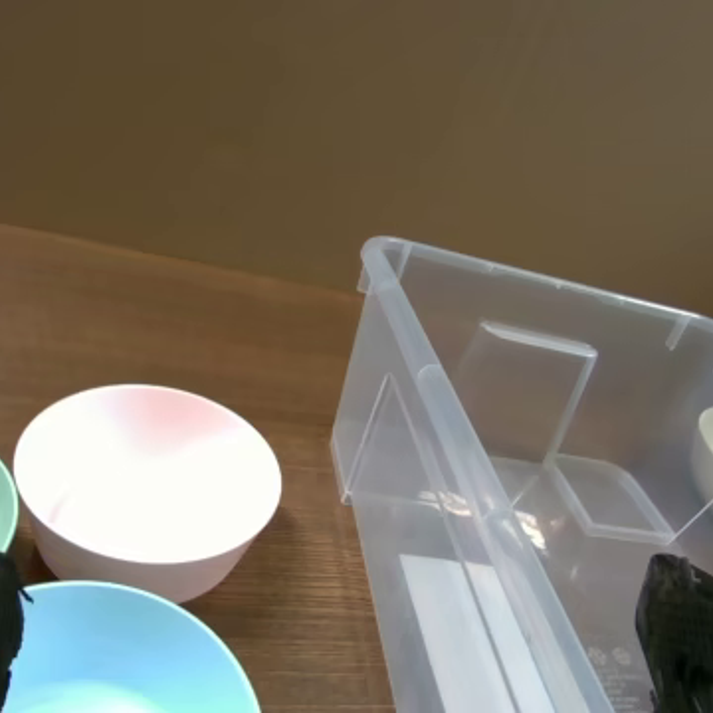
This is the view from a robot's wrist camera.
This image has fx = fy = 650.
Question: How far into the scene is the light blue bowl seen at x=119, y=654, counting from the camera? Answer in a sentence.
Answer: The light blue bowl seen at x=119, y=654 sits 0.239 metres from the camera.

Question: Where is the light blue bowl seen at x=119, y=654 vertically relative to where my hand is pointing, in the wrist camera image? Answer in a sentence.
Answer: To line the gripper up with the light blue bowl seen at x=119, y=654 in its own frame, it must move 0.133 metres down.

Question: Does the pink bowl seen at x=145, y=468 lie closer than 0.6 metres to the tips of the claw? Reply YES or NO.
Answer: YES

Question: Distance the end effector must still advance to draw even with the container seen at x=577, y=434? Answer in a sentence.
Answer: In the gripper's forward direction, the gap from the tips to the container seen at x=577, y=434 measures 0.337 metres.

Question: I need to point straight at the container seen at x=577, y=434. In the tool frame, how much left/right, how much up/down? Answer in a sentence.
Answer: The gripper should go 0.182 metres to the right and 0.191 metres down.

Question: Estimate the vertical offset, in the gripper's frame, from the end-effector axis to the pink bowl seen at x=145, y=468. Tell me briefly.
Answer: It's 0.132 metres down in the gripper's frame.

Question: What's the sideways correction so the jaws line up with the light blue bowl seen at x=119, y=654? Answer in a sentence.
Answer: The TCP must translate sideways to align with the light blue bowl seen at x=119, y=654, by 0.080 metres to the left.

